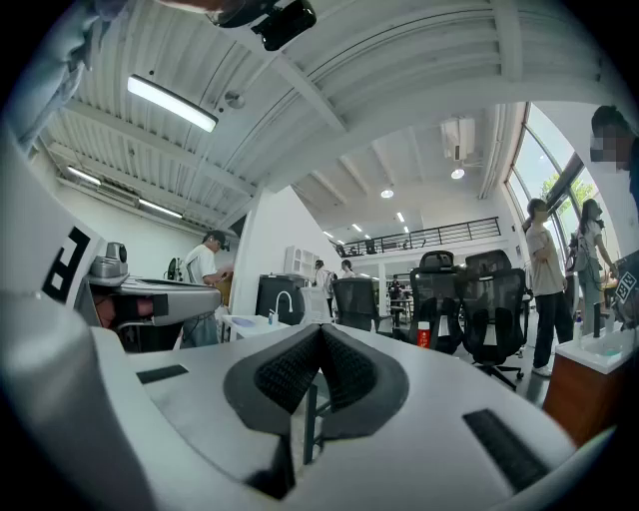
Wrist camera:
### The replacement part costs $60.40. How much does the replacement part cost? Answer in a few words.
$60.40

### how far away is the red bottle at pixel (x=422, y=337) from the camera in this shot
About 63 cm

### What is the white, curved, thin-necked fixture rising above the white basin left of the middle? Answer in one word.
Faucet

### camera to the spot at (x=331, y=191) distance pls
About 628 cm

### Let me know the depth of the spot at (x=284, y=197).
About 364 cm

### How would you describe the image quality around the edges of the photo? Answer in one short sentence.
The wide fisheye view is curved and fades to black at the corners.

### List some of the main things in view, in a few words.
Gripper, office chairs, people, windows, ceiling lights

